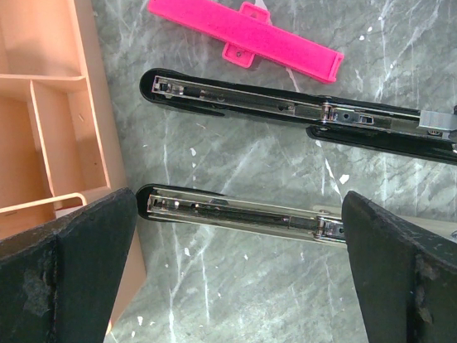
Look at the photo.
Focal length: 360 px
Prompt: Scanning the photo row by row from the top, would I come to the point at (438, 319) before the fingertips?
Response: No.

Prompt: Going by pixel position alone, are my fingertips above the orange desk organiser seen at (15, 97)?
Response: No.

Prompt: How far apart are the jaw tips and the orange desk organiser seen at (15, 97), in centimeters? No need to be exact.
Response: 21 cm.

